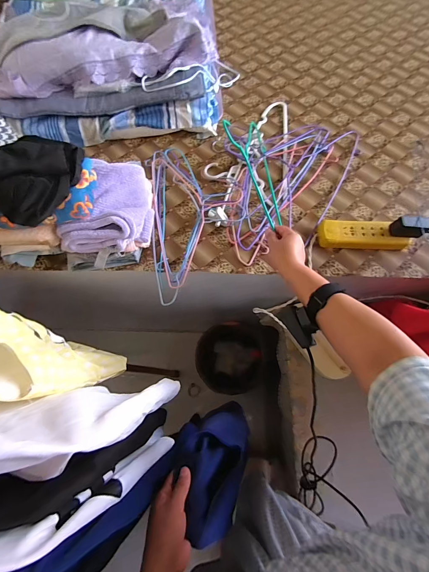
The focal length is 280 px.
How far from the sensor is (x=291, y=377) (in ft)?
2.67

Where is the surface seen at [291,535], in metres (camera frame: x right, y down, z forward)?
(0.129, 0.418, 0.507)

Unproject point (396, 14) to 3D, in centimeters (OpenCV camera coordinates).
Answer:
(71.1, -106.4, 105.5)

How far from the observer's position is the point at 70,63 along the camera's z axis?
2.367 feet

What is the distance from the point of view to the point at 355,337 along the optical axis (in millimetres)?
376

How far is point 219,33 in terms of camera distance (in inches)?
39.33

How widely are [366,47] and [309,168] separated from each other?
0.64 meters

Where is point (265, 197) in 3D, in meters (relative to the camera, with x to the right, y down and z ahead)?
(0.133, -0.235, 0.733)

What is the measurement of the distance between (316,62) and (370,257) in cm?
75.3

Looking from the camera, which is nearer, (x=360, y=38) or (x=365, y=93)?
(x=365, y=93)

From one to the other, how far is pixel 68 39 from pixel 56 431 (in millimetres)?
948

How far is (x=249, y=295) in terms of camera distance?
109.3 centimetres

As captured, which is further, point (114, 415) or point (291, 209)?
point (291, 209)

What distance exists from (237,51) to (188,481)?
4.079 ft

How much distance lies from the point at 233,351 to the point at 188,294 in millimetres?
331

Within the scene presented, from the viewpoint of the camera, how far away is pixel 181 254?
0.68m

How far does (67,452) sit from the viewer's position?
26.2cm

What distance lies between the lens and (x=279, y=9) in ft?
3.48

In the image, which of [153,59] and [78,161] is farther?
[153,59]

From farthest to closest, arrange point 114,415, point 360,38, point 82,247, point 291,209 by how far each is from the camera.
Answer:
point 360,38
point 291,209
point 82,247
point 114,415

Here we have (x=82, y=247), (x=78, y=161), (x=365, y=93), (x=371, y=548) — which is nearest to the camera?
(x=371, y=548)

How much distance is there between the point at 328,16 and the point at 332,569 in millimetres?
1537

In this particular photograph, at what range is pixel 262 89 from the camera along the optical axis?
2.883 feet
